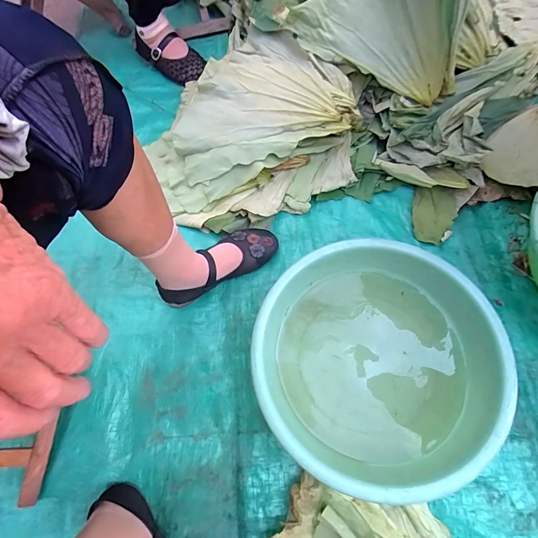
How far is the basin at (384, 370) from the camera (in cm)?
48.8
